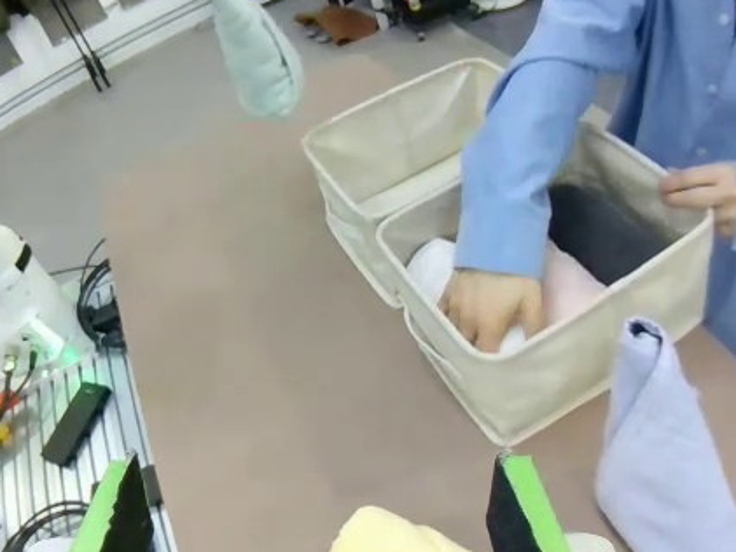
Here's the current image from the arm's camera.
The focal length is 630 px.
Not the pixel distance, the real one: how far is the spot at pixel <179, 400> from the spot at pixel <392, 350>?
Answer: about 263 mm
So how far is the spot at pixel <65, 105> from the spot at pixel <670, 142>?
Answer: about 4086 mm
Compute the norm of the vector from the spot at pixel <357, 170> to the spot at pixel <415, 6>.
Answer: about 2535 mm
Of the two, the spot at pixel <392, 350> and the spot at pixel <357, 170>, which is closest to the camera?
Answer: the spot at pixel <392, 350>
